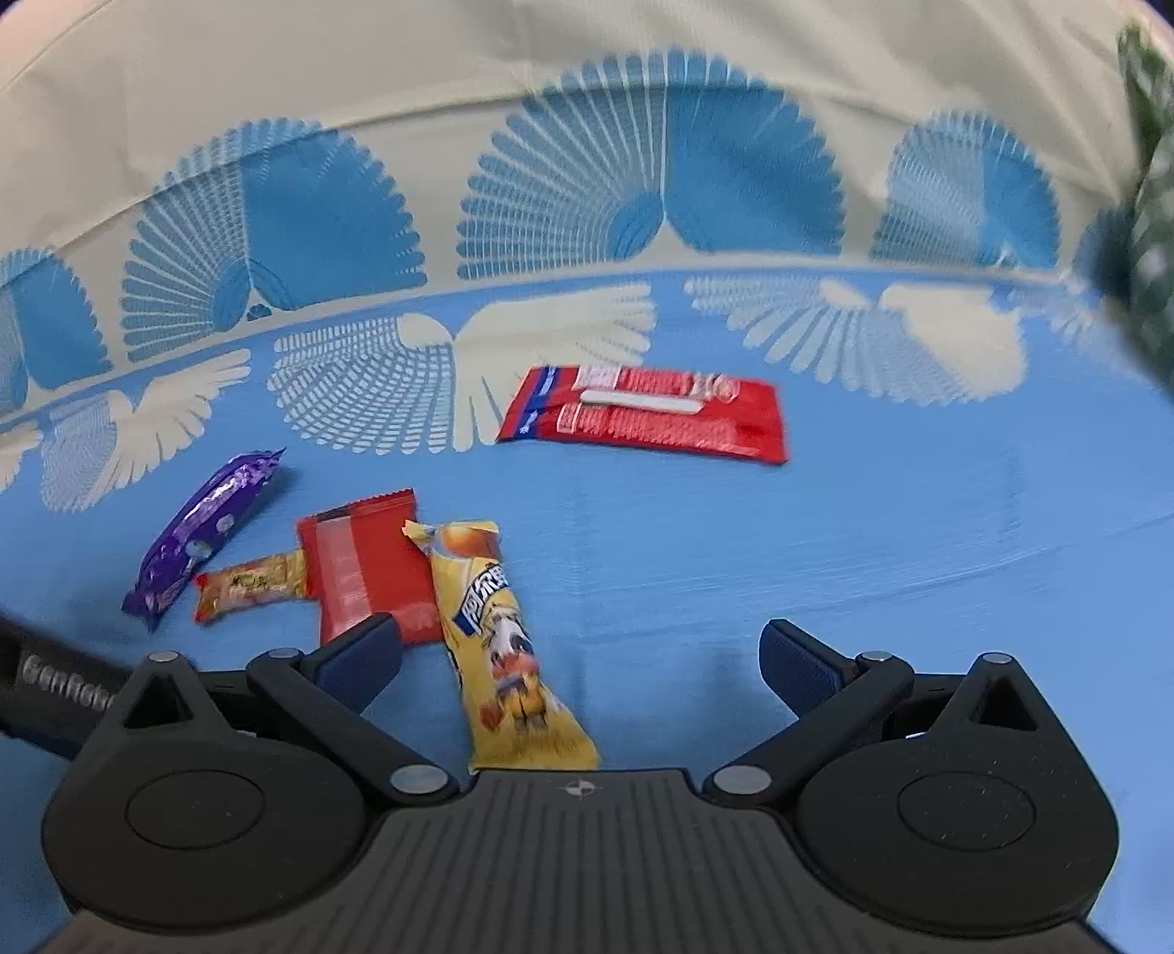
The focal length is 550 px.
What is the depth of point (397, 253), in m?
0.338
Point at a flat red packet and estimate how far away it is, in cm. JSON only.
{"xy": [646, 419], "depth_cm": 26.2}
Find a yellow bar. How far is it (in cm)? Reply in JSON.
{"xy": [507, 639], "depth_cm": 16.2}
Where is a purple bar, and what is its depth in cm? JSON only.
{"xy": [206, 529], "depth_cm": 22.1}
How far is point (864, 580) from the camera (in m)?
0.191
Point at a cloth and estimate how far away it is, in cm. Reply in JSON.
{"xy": [881, 551], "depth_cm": 19.9}
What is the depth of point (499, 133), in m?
0.303
